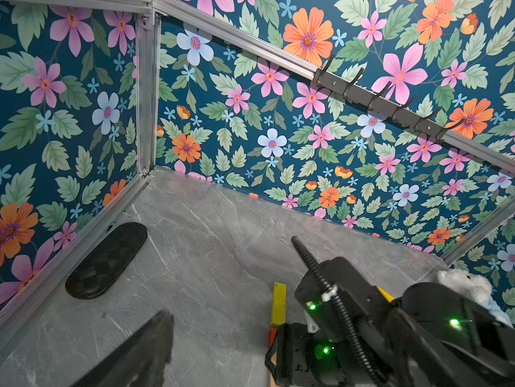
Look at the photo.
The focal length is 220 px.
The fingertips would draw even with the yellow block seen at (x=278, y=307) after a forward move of 258mm.
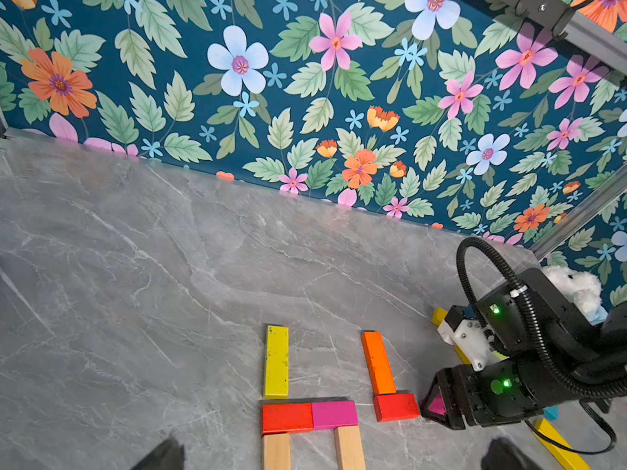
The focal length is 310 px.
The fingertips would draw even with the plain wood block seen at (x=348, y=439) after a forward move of 193mm.
